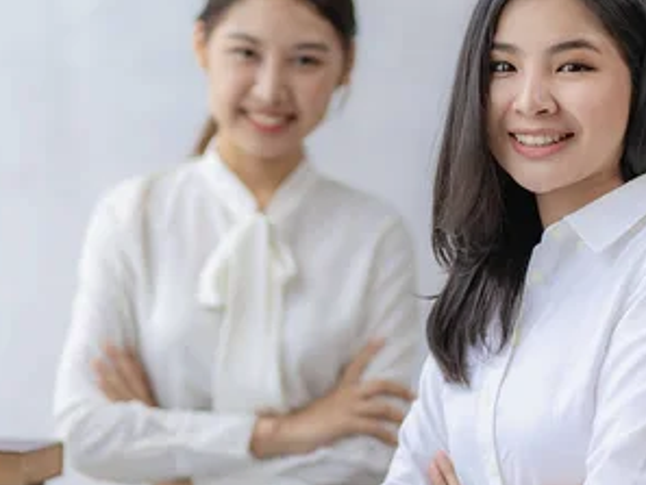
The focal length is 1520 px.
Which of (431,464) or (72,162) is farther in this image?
(72,162)

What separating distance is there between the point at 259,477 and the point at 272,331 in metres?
0.28

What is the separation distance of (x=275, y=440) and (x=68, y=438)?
0.36 metres

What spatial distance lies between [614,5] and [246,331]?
3.95 ft

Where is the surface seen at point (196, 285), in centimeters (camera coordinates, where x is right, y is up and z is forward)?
(-23, -8, 281)

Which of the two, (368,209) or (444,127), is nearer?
(444,127)

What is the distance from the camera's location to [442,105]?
3.49 metres

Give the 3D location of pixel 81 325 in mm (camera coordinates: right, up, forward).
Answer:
(-436, -149, 2739)

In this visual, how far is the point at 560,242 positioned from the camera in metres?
1.83

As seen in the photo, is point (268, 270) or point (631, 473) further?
point (268, 270)

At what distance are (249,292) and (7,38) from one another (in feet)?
4.45

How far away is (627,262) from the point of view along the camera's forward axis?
5.62ft

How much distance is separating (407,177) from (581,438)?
2090 millimetres

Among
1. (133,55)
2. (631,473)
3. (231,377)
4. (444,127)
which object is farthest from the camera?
(133,55)

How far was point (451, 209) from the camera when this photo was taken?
1.90 metres

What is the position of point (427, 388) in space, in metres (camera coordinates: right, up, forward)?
(0.14, -0.19, 1.99)

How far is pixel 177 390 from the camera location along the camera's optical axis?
2751mm

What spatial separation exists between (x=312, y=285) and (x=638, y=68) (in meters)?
1.14

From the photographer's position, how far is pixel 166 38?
3.78m

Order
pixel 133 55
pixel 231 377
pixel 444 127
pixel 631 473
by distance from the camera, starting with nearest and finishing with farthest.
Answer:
pixel 631 473, pixel 444 127, pixel 231 377, pixel 133 55

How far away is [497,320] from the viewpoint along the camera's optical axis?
1.86 meters

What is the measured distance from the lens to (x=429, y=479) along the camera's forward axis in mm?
1971

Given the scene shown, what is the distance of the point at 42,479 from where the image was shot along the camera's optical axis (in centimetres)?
232
